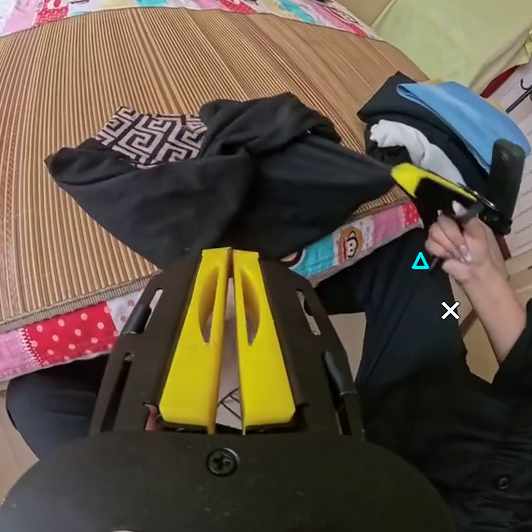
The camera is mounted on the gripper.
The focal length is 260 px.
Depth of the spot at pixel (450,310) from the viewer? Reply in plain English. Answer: Relative to the camera, the spot at pixel (450,310) sits at a depth of 46.2cm.
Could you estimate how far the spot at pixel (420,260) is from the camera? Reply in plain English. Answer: The spot at pixel (420,260) appears at a camera distance of 51.4cm.
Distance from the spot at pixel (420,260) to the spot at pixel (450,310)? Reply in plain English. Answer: The spot at pixel (420,260) lies at a distance from the spot at pixel (450,310) of about 12.1cm.
